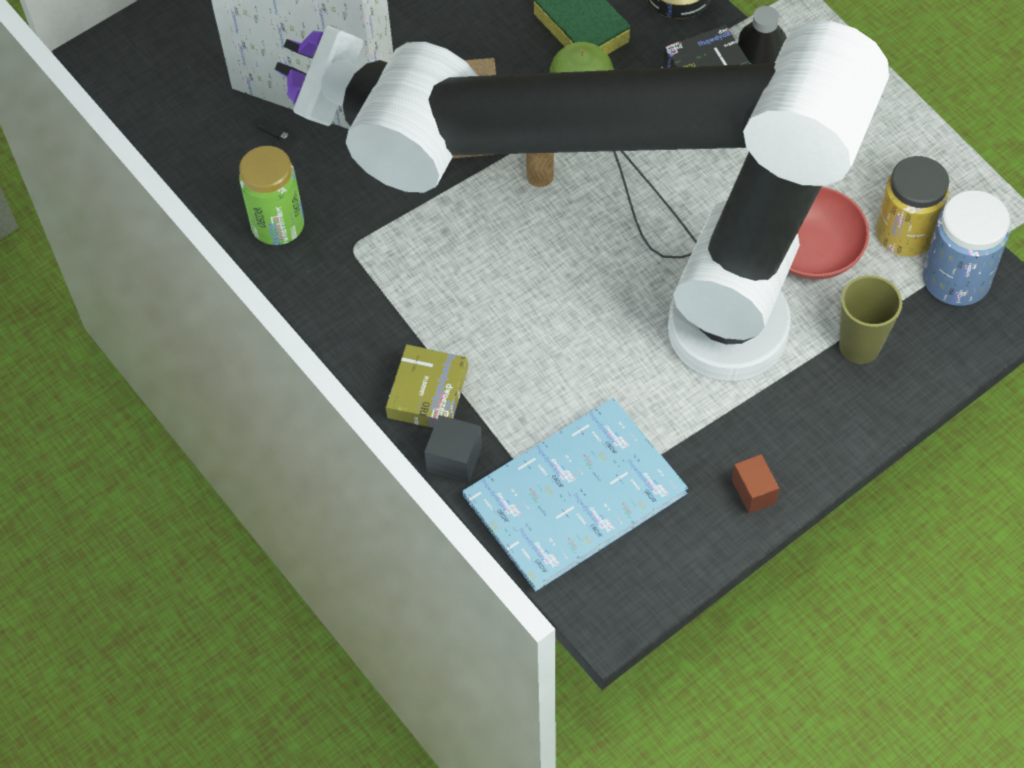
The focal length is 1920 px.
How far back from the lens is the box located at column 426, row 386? 2.17 m
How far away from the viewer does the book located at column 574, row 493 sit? 2.11 m
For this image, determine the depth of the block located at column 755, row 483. 2.09 m
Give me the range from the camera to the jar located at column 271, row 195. 2.21 m
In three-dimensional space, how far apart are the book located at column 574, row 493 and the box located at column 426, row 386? 0.21 m
